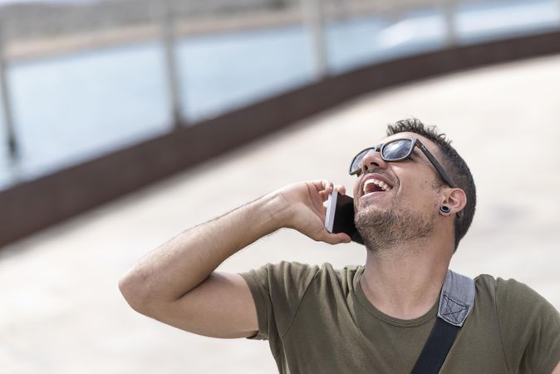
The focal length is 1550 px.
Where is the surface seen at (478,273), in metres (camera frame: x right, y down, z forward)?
(1.19, 0.51, 9.26)

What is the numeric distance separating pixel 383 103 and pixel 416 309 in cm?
1363

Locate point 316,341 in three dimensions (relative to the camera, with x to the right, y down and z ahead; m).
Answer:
(0.09, 0.38, 3.78)

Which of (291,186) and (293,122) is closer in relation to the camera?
(291,186)

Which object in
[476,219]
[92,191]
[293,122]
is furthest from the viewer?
[293,122]

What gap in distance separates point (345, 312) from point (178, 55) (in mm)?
11526

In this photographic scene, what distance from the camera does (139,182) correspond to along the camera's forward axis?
557 inches

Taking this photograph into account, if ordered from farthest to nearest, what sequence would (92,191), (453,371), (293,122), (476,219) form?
(293,122) → (92,191) → (476,219) → (453,371)

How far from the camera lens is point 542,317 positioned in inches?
146

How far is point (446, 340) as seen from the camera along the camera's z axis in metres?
3.65

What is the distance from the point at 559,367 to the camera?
3612 mm

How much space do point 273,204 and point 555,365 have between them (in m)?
0.91

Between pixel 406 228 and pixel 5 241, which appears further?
pixel 5 241

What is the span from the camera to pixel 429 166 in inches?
158

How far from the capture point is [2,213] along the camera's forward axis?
1225cm

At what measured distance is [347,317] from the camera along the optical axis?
12.5 ft

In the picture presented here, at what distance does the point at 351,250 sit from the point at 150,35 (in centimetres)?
534

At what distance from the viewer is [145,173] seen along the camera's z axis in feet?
46.8

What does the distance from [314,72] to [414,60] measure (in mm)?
2266

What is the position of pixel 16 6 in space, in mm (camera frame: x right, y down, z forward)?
(-2242, -1536, 13168)

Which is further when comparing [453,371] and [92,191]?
[92,191]

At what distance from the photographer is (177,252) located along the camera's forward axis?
3.97m
